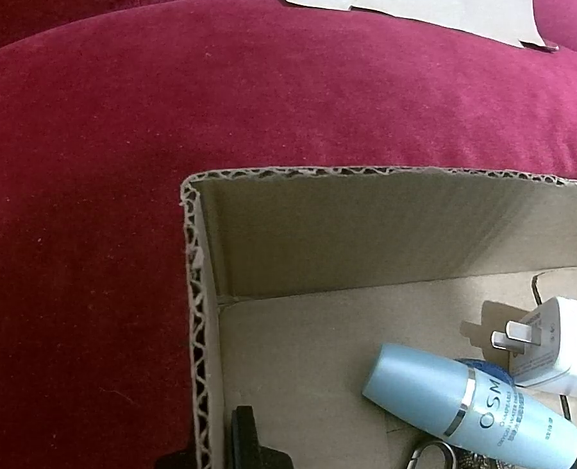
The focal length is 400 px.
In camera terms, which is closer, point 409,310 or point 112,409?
point 112,409

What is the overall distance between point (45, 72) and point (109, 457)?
242 mm

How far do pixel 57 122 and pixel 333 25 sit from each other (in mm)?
197

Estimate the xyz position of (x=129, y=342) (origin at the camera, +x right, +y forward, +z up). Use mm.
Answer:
(-56, 127, -37)

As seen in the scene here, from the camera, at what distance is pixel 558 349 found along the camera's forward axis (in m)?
0.107

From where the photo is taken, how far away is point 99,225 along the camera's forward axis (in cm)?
15.2

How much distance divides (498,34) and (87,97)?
0.359 metres

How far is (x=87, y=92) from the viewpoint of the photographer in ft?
0.665

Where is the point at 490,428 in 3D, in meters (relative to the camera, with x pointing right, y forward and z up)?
(0.066, 0.102, -0.056)

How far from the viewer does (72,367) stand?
0.390ft

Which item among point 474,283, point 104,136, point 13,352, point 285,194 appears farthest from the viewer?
point 104,136

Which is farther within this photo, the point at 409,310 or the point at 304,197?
the point at 409,310

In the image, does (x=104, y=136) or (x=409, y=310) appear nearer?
(x=409, y=310)

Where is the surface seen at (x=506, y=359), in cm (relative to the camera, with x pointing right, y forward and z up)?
(9.2, 14.1, -4.5)

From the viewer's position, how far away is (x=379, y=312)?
146 millimetres

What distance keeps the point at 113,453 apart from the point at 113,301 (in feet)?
0.185

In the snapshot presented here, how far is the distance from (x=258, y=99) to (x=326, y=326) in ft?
0.417

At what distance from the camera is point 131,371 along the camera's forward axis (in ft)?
0.399

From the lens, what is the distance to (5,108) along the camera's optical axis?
0.196 meters

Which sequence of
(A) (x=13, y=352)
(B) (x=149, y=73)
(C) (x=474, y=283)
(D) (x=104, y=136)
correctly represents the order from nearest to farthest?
1. (A) (x=13, y=352)
2. (C) (x=474, y=283)
3. (D) (x=104, y=136)
4. (B) (x=149, y=73)

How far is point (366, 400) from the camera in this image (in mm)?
128

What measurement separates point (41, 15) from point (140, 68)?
0.529ft

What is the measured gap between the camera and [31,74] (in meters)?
0.217
